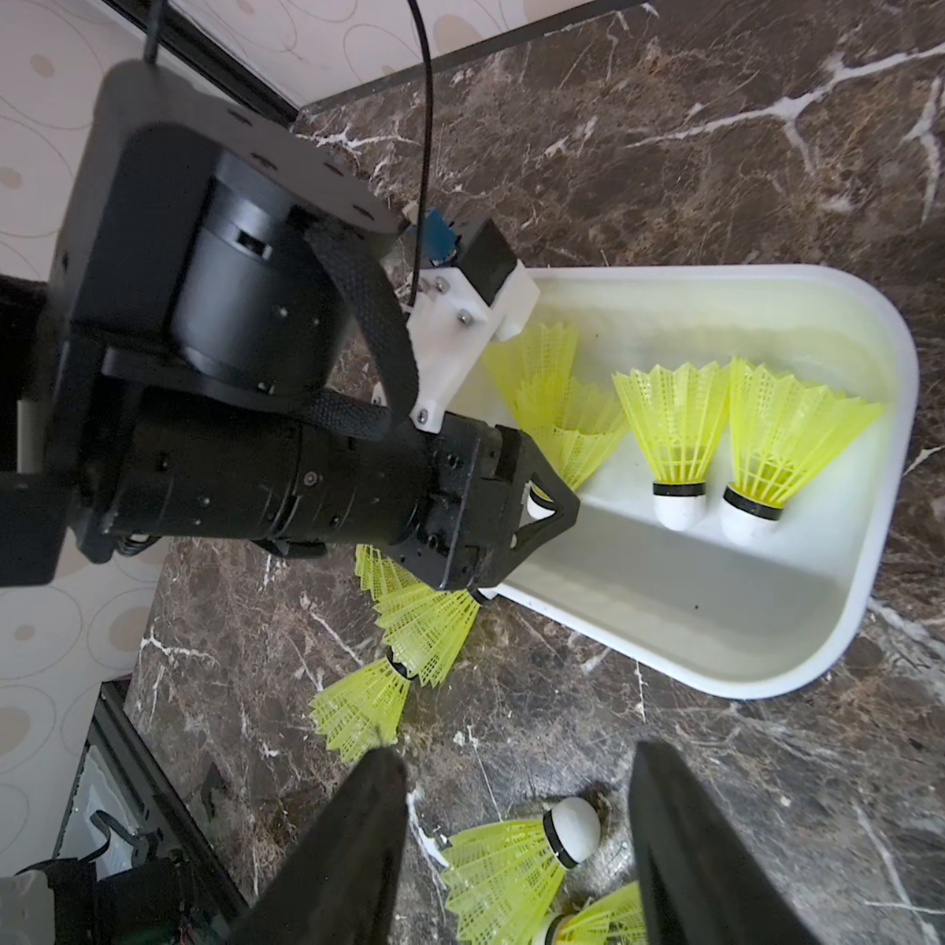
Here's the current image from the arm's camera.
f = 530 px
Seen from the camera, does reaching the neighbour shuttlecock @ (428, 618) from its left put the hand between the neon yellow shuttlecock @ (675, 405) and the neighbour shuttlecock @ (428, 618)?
No
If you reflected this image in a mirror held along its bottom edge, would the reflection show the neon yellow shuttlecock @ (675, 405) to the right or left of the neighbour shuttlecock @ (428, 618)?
Right
